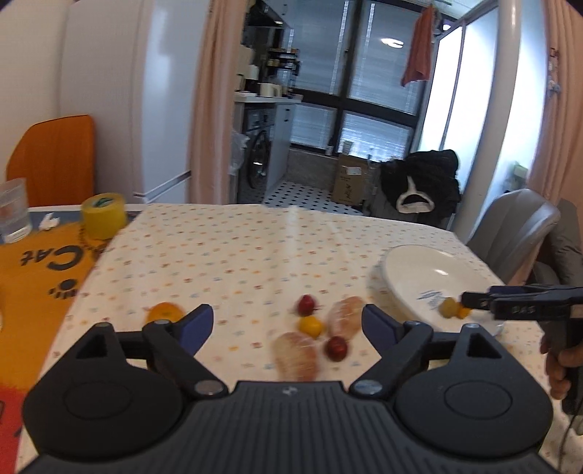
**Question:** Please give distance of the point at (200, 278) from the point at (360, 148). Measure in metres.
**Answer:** around 2.74 metres

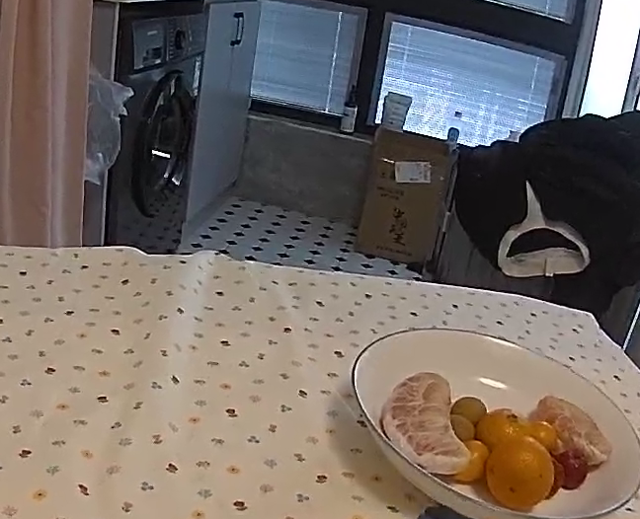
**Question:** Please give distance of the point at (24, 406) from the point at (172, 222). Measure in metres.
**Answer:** around 1.94 metres

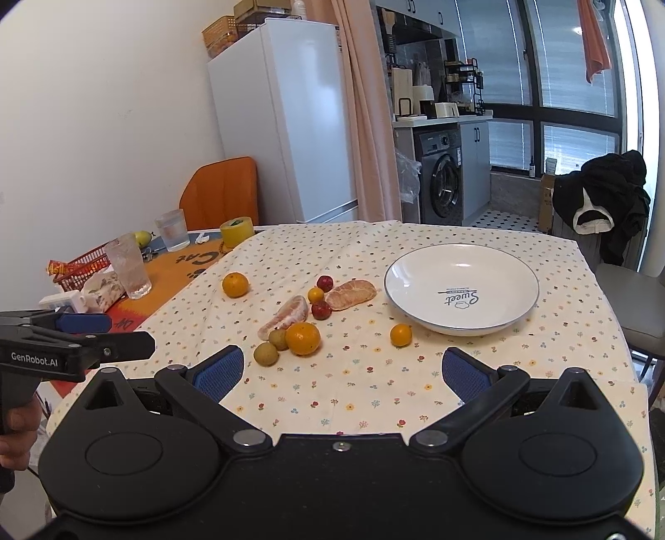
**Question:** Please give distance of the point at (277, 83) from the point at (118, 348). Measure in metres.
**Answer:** around 1.11 metres

